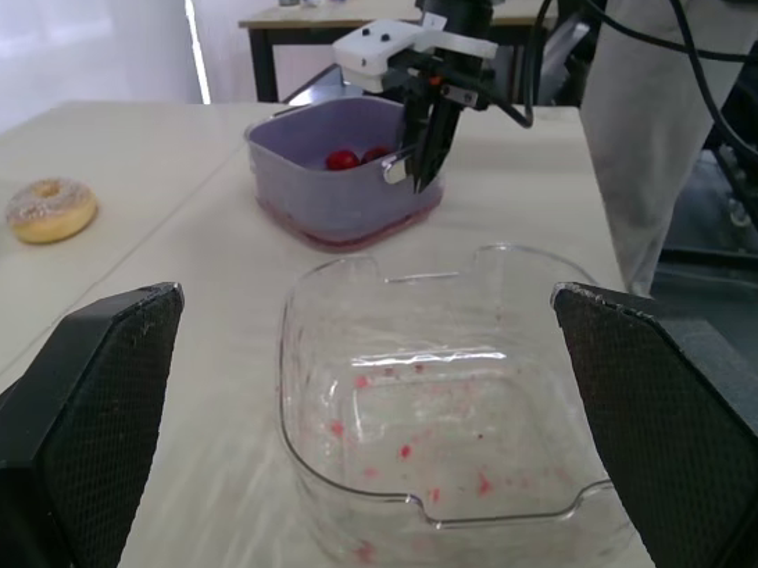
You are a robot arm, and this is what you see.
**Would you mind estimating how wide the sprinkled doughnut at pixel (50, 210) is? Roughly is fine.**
about 3in

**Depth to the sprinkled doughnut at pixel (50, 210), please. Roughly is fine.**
about 19in

